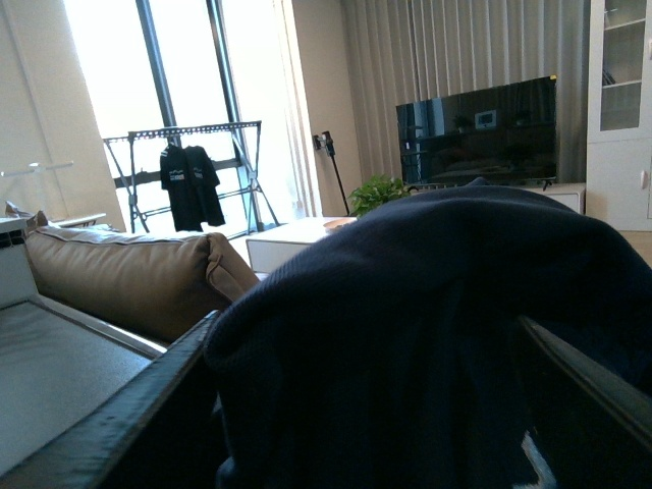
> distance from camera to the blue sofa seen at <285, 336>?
I'd need a view that shows the blue sofa, and this one doesn't.
> Where in the image do you see a tan sofa, and how far from the camera (in m)?
<133, 280>, 0.63 m
> Is the surface at <344, 415> more than 0.2 m from where the picture was taken? Yes or no?
no
